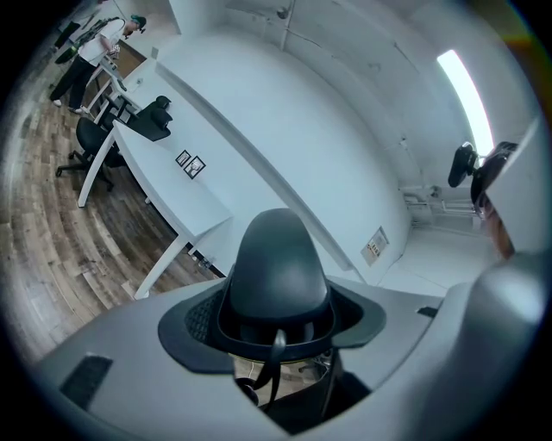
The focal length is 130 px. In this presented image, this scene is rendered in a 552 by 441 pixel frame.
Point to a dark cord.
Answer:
(274, 362)

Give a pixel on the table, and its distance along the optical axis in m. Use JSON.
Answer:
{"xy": [164, 172], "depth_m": 0.671}

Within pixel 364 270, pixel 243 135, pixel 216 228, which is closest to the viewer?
pixel 243 135

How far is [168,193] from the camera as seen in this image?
0.563 metres

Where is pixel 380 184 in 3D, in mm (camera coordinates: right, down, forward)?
(1584, -512, 1605)

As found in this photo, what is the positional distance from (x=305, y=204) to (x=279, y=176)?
43.4cm

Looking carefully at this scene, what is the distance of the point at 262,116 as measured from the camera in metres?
1.254

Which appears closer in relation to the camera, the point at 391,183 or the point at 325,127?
the point at 325,127

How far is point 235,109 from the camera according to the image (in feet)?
3.924

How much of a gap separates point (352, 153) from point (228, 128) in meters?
1.618

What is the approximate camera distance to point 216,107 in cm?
115.2

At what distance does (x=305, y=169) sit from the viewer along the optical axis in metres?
1.393

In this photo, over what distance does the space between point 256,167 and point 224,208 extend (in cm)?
59.8

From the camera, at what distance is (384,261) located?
176.7 centimetres

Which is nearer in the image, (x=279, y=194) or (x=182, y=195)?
(x=182, y=195)

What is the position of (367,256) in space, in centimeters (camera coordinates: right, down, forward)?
(139.6, 56.7, 167.8)

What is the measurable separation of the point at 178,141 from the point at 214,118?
528 millimetres

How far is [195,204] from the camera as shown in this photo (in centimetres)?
77.2

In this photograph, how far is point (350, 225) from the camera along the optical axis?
156.1 cm
